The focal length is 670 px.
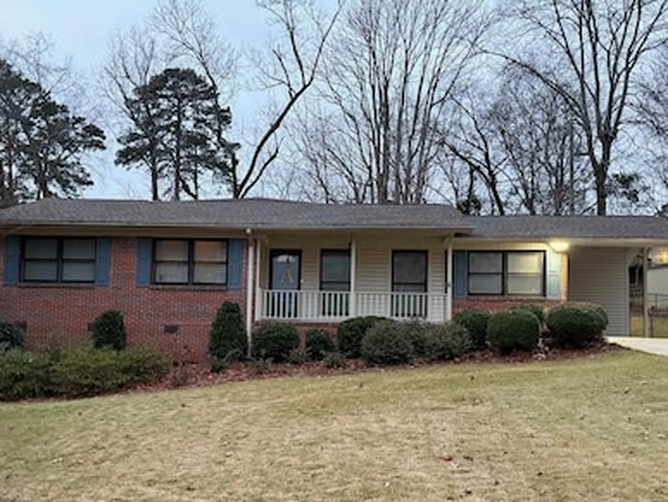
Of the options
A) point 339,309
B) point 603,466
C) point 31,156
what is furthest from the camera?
point 31,156

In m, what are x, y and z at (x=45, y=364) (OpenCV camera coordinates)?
(-5.33, 2.10, 12.06)

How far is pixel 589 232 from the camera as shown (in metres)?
18.2

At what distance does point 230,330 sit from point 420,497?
35.6ft

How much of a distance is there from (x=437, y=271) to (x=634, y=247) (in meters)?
5.53

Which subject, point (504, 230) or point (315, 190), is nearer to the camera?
point (504, 230)

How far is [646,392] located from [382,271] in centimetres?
931

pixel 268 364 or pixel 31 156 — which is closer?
pixel 268 364

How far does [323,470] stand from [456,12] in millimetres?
26098

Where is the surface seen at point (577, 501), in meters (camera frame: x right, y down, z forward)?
(1.76, 1.82, 4.87)

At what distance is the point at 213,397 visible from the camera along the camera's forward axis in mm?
10833

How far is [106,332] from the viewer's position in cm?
1535

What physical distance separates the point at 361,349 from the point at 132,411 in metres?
5.77

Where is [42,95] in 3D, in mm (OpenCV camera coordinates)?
(-12887, -6832, 29633)

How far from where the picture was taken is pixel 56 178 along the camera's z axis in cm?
3025

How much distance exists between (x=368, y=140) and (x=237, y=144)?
6.14m

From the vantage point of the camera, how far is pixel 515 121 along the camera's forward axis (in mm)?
33899

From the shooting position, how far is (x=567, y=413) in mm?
8227

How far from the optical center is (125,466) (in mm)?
6363

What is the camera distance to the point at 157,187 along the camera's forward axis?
103 ft

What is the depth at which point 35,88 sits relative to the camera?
96.4 feet

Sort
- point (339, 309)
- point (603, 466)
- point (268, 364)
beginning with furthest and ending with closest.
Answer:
point (339, 309) → point (268, 364) → point (603, 466)

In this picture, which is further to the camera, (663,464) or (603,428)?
(603,428)
